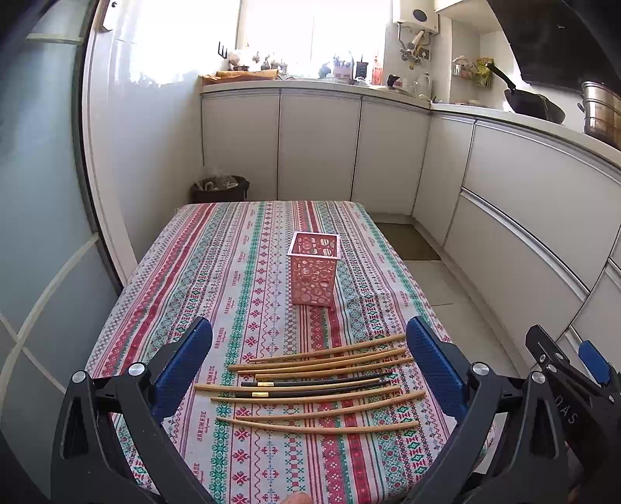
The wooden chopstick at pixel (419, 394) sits 24.6 centimetres from the camera.
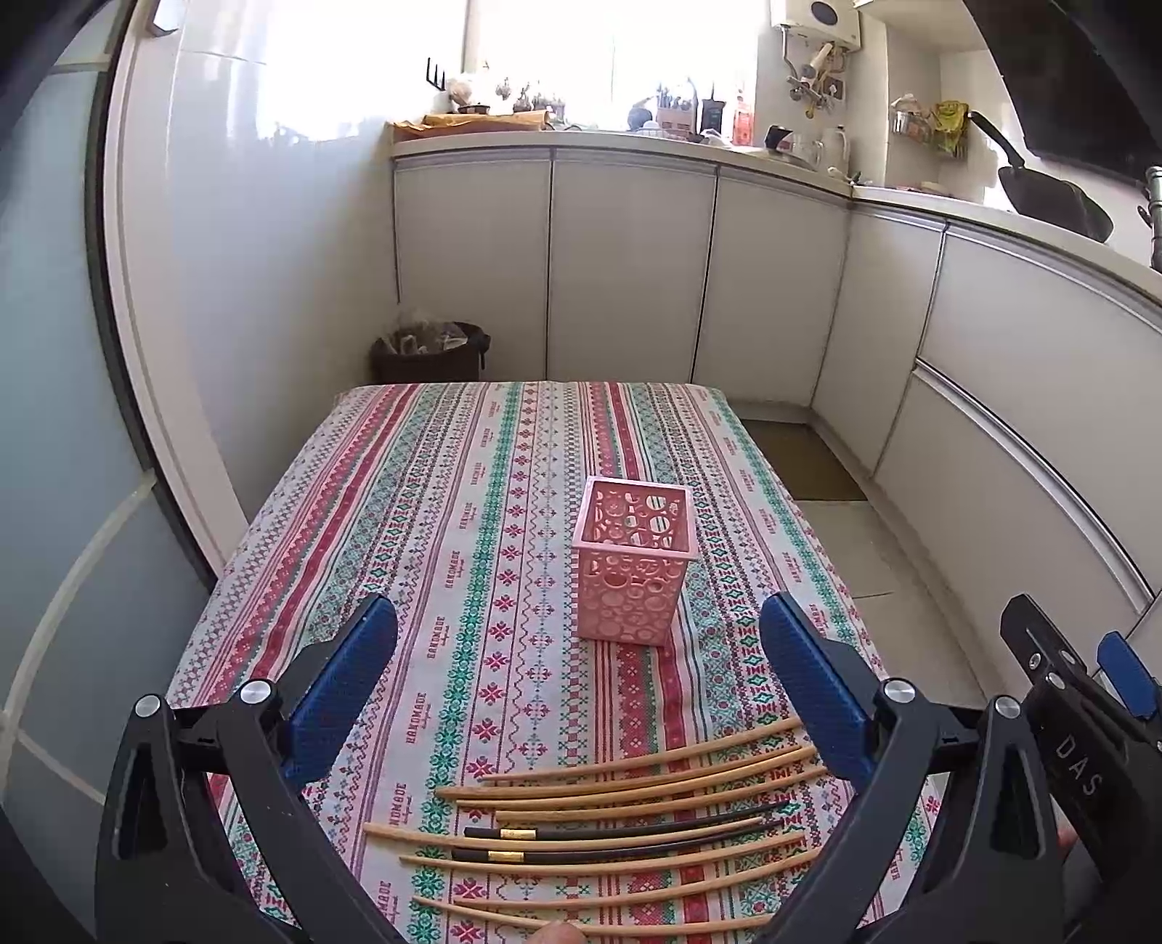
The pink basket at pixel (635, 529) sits 33.0 centimetres from the camera.
